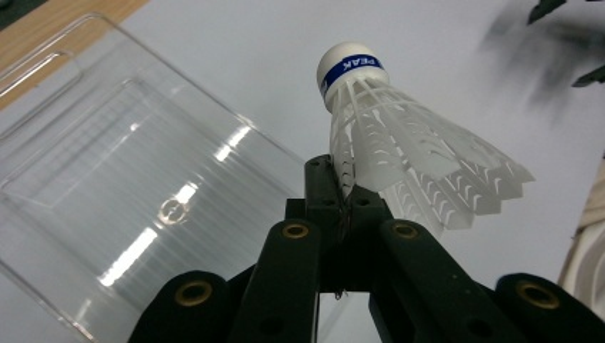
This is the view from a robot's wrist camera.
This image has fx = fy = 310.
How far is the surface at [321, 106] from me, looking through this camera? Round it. about 32 centimeters
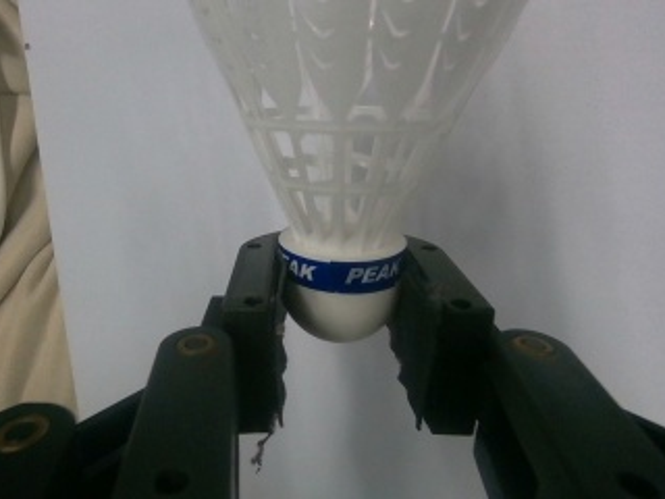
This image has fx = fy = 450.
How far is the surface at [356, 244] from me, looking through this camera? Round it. about 7 centimeters
